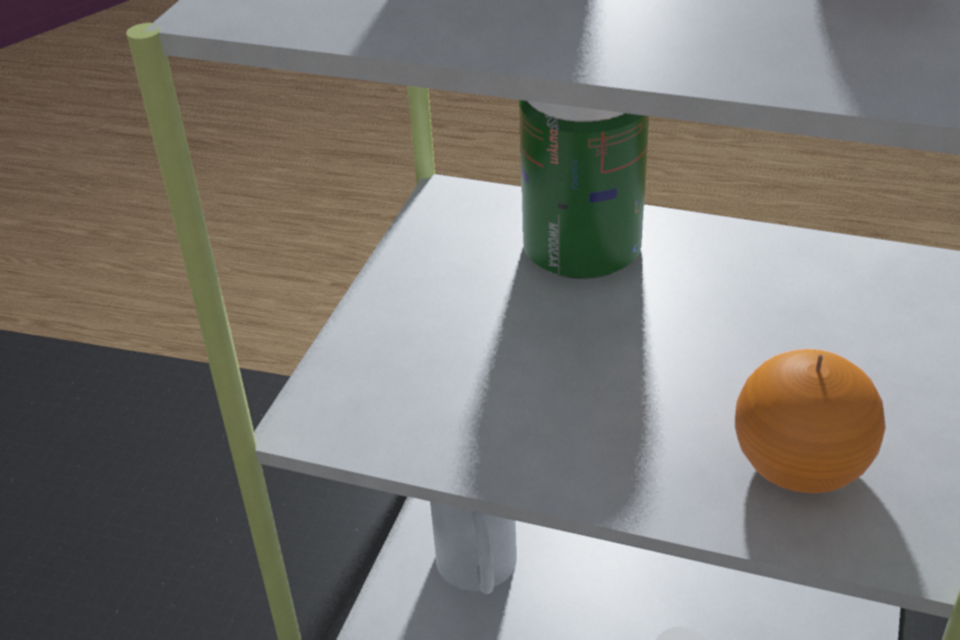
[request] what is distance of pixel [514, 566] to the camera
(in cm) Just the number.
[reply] 96.6
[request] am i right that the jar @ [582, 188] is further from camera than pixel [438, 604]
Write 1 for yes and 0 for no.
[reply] 0
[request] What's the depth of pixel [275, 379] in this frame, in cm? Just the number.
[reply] 117.2
